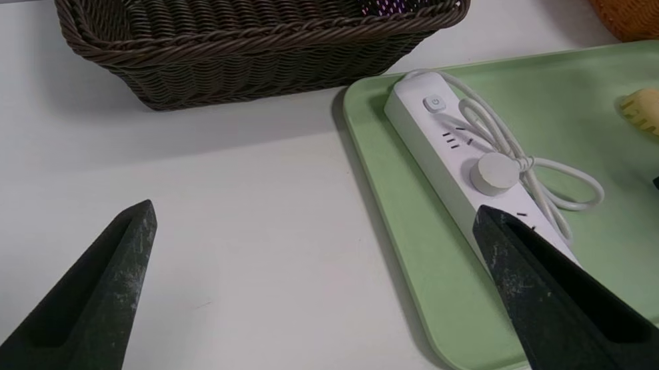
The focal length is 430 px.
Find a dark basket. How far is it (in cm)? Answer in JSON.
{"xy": [205, 45], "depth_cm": 27.8}
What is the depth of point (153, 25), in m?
0.405
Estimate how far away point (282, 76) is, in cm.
36.0
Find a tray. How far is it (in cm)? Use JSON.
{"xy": [551, 92], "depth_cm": 41.7}
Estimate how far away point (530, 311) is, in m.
0.097
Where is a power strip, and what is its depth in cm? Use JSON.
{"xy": [448, 149], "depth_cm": 34.0}
